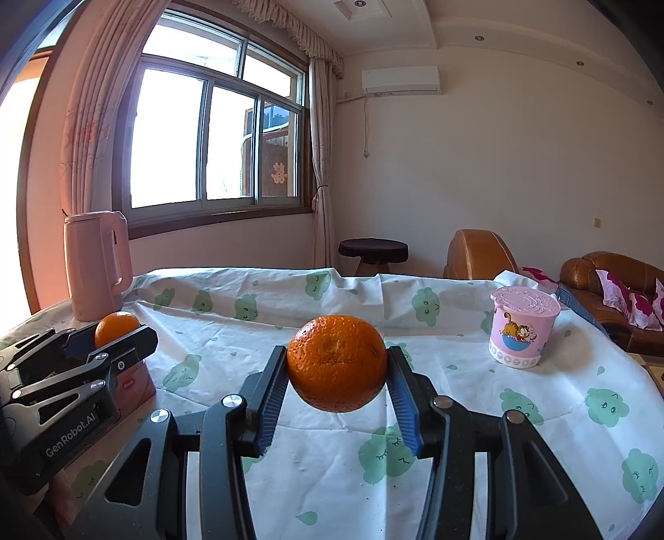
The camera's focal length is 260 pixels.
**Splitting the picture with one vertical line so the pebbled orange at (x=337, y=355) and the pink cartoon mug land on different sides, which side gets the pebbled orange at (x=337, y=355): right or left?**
Left

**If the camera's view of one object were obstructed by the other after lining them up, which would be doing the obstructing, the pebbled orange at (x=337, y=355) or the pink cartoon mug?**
The pebbled orange

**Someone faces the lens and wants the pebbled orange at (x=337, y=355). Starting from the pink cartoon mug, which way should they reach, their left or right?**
Right

